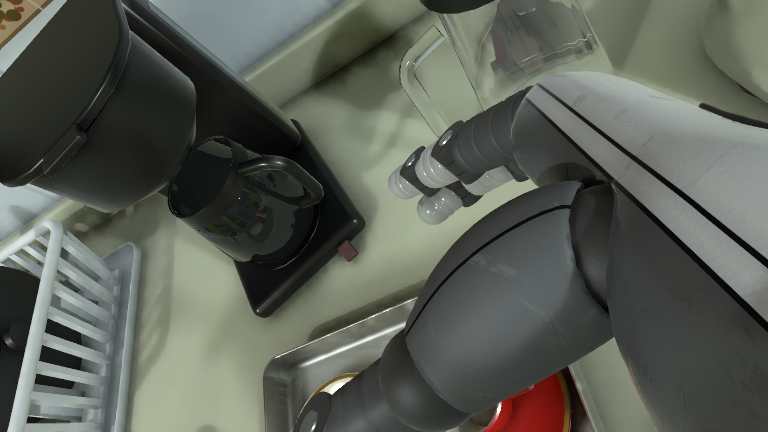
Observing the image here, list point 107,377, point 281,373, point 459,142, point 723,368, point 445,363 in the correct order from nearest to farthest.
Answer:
point 723,368 < point 445,363 < point 459,142 < point 281,373 < point 107,377

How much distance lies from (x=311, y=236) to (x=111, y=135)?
0.822 ft

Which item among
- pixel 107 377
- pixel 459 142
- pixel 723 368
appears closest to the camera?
pixel 723 368

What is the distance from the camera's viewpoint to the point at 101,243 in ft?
2.97

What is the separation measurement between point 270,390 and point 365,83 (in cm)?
40.9

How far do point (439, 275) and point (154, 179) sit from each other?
39.8 cm

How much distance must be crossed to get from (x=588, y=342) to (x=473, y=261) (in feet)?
0.07

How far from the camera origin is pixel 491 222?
9.1cm

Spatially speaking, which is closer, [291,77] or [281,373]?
[281,373]

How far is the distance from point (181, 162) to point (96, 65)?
0.10 meters

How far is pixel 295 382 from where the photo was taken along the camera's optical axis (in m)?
0.56

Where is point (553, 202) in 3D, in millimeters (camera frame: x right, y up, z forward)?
(28, 2, 85)

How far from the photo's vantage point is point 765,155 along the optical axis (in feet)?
0.21

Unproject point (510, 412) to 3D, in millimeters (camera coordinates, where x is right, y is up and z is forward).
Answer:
(101, -157, 412)

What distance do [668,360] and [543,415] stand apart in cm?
37.6

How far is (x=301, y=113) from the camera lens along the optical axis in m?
0.75

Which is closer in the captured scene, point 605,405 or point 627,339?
point 627,339

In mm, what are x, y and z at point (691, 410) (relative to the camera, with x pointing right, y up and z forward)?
(36, -23, 61)

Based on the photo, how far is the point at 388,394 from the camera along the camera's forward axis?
0.10m

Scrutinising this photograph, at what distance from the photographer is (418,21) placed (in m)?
0.70

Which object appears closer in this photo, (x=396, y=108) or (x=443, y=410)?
(x=443, y=410)

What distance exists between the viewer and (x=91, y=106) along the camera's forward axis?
374 millimetres

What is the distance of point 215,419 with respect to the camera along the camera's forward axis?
1.963 feet
